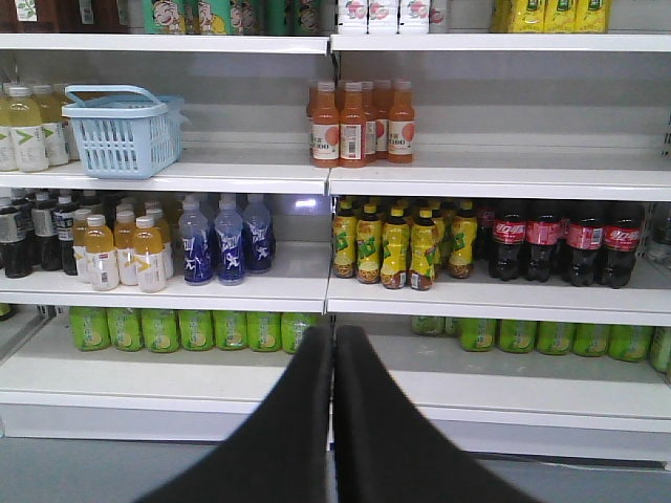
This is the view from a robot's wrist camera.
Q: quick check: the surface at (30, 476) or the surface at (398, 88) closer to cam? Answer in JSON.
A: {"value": "surface at (398, 88)"}
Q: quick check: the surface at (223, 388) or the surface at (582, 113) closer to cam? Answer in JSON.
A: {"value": "surface at (223, 388)"}
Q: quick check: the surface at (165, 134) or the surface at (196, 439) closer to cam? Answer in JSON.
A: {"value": "surface at (165, 134)"}
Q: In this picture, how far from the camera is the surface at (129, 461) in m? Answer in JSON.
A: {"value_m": 1.23}
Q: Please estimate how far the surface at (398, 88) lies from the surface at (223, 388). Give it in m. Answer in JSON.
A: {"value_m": 0.78}
